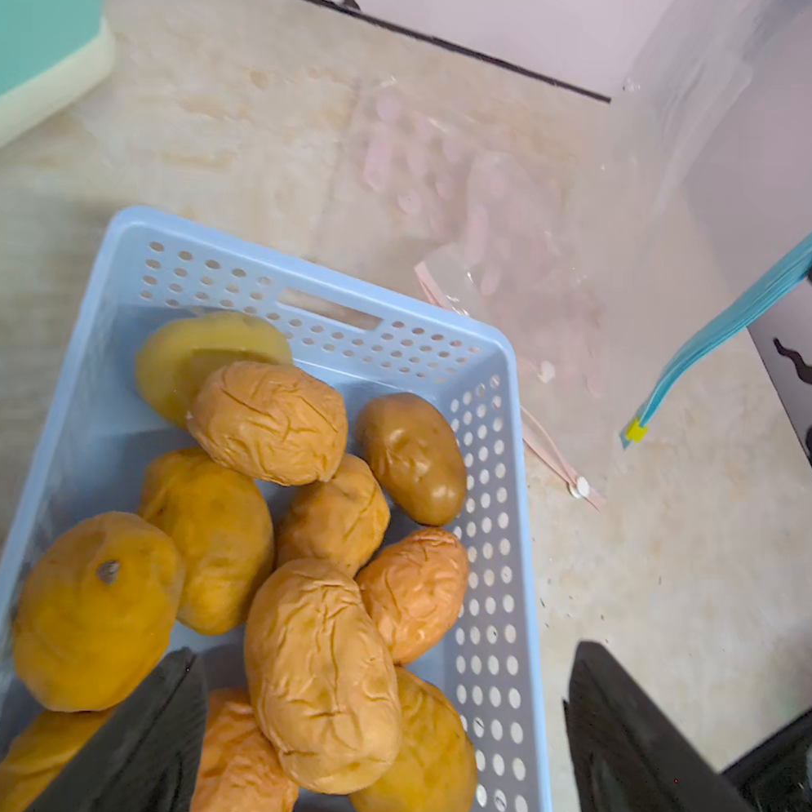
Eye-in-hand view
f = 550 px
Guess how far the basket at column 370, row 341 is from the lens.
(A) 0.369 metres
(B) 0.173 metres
(A) 0.369 metres
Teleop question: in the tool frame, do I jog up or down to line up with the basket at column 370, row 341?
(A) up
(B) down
(B) down
